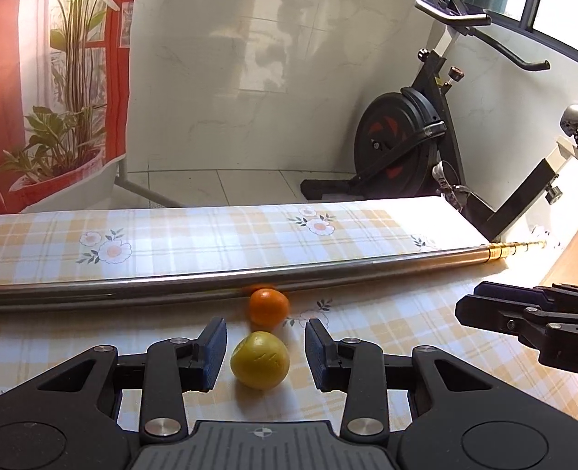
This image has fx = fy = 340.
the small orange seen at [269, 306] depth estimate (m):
0.307
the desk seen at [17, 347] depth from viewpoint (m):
0.223
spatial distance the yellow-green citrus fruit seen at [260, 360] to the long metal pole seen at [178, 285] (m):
0.109
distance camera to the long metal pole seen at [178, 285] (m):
0.304
